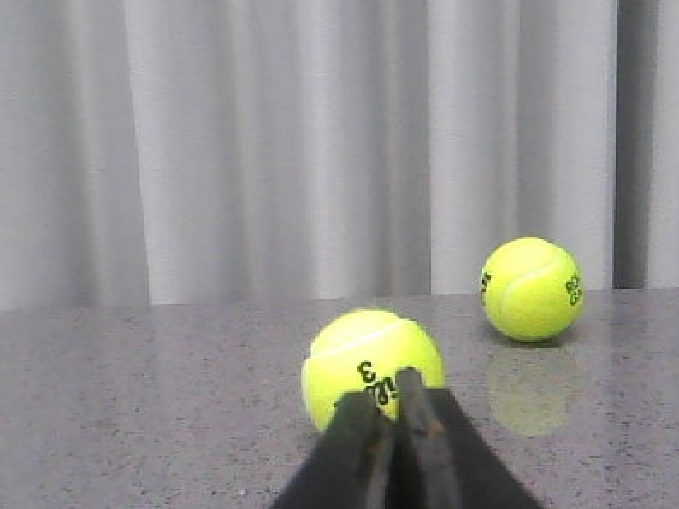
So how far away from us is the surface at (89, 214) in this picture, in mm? approx. 727 mm
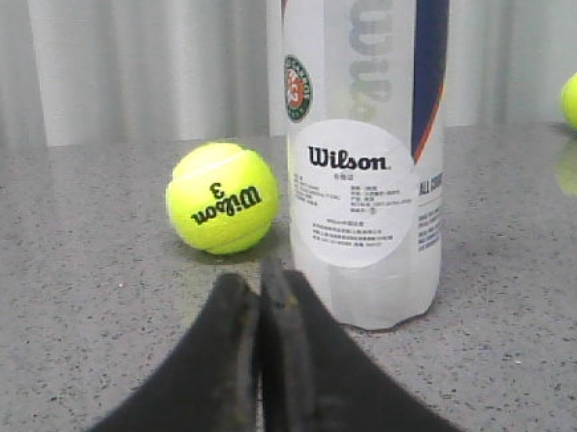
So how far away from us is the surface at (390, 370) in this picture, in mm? approx. 292 mm
